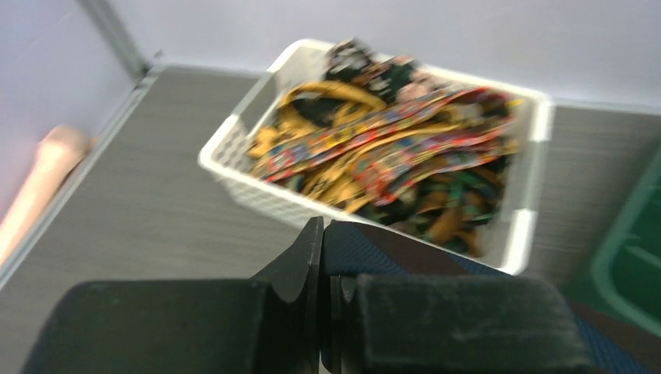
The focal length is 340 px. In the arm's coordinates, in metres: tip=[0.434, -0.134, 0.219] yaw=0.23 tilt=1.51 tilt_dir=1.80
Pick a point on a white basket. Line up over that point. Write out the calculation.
White basket: at (297, 68)
Going straight down, the gripper lands at: (335, 336)
Gap right in the image ≈ -0.041 m
Gap up in the image ≈ 0.296 m
Image right, in the arm's axes = (cos(yaw), sin(yaw)) = (cos(0.23), sin(0.23)) = (0.974, 0.228)
Image up, in the arm's axes = (-sin(yaw), cos(yaw)) = (-0.228, 0.974)
Move = gap right × image right + gap up × image up = -0.041 × (0.974, 0.228) + 0.296 × (-0.228, 0.974) = (-0.107, 0.279) m
New position = tip + move = (0.434, -0.134) + (-0.107, 0.279) = (0.327, 0.145) m
Distance to move = √((-0.107)² + 0.279²) = 0.299 m
Lined up before moving (within 0.02 m)? 0.299 ≥ 0.02, so no
